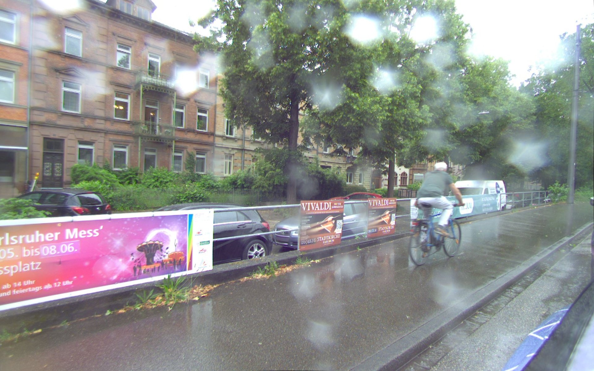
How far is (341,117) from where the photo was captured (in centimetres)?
1206

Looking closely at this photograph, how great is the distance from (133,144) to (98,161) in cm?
264

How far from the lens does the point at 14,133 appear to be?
17.8 metres

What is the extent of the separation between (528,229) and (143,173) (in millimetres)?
21488

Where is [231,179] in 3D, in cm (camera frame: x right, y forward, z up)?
(-483, 2412, 20)

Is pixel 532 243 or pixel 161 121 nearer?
pixel 532 243

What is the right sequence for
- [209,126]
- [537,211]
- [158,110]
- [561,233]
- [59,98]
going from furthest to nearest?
[209,126]
[158,110]
[59,98]
[537,211]
[561,233]

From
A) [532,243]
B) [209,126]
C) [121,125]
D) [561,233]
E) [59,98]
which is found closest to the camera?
[532,243]

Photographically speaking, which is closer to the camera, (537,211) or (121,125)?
(537,211)

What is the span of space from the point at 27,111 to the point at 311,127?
18458 millimetres

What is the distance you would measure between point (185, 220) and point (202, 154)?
83.5ft

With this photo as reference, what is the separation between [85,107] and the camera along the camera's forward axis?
2086 centimetres

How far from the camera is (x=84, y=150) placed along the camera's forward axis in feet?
70.8

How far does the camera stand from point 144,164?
24.4 meters

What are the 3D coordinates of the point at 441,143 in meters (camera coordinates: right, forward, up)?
(10.08, 20.94, 2.49)

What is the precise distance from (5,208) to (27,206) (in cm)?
45

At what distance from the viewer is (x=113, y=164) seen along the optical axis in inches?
885

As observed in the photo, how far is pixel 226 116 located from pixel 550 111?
33.7m

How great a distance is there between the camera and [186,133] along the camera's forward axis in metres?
25.7

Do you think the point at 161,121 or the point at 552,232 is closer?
the point at 552,232

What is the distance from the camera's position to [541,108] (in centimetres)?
3268

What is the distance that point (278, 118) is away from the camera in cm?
1660

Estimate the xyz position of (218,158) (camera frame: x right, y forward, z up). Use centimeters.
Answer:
(-674, 2782, 202)
